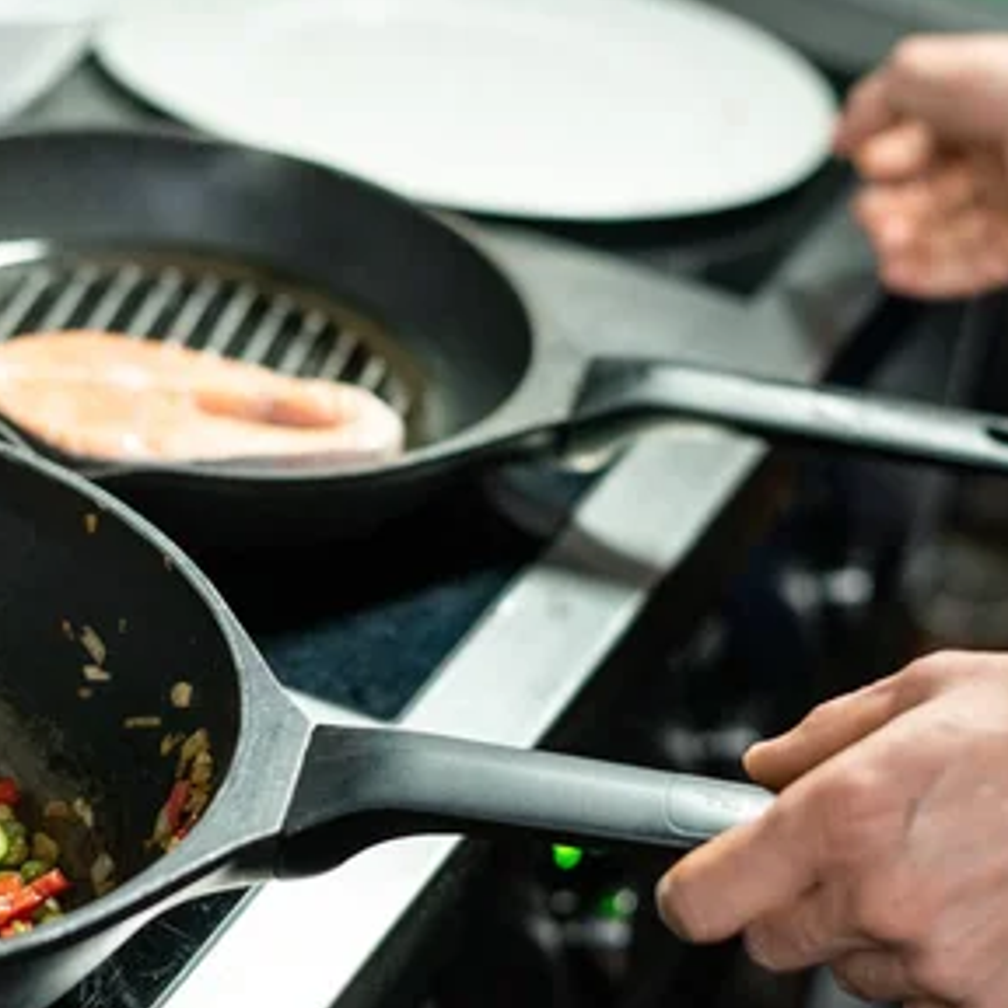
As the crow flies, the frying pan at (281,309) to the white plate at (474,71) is 0.27m.
